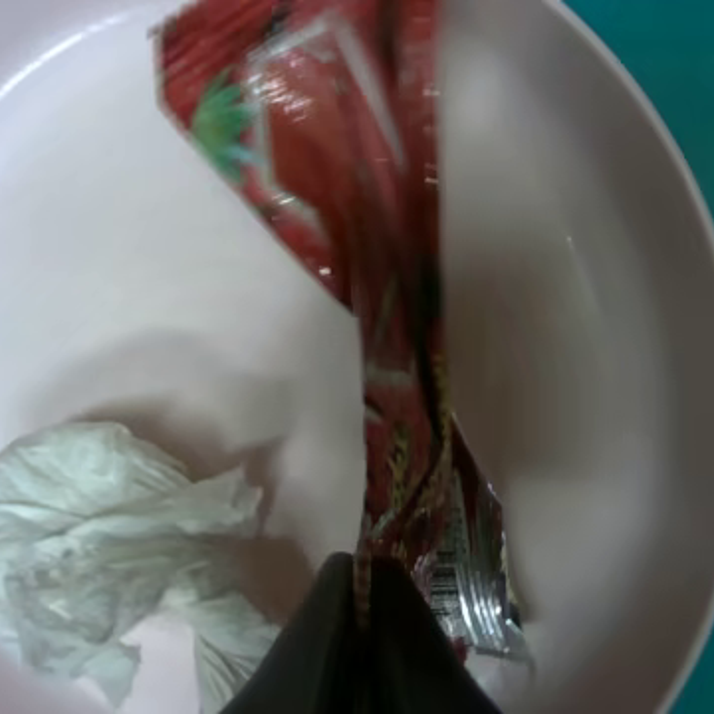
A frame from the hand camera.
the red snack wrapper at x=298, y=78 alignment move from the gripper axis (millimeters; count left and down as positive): 11, -68
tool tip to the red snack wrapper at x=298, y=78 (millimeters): 84
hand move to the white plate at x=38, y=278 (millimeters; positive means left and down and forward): 67, -30, 54
